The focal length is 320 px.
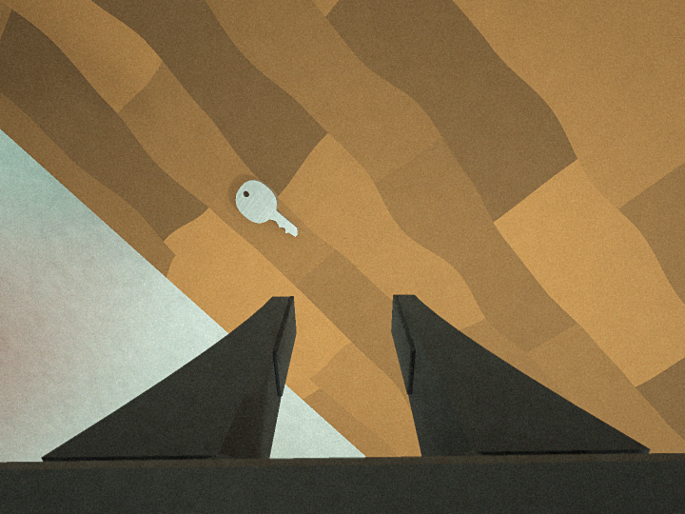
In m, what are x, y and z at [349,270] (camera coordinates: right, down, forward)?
(0.005, 0.009, 0.214)

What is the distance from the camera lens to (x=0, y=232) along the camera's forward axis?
1188 millimetres

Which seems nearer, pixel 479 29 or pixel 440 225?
pixel 479 29

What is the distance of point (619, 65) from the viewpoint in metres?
0.150

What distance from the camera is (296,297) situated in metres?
0.230

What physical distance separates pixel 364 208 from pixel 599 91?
0.423 ft

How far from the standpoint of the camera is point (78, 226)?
1118 mm

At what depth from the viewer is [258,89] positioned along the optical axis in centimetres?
18.0

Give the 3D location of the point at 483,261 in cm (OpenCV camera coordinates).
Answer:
(8.7, 0.3, 19.7)

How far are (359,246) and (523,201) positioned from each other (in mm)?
98

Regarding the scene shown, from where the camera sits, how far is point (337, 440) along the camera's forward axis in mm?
1327

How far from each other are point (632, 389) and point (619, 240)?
0.366 feet

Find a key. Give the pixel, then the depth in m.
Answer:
(262,205), 0.203 m

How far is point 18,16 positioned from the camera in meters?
0.186

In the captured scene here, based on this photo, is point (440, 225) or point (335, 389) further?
point (335, 389)

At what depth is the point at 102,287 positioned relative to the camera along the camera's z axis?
1.212 metres

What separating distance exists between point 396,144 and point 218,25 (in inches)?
4.49

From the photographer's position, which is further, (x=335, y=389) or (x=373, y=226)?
(x=335, y=389)
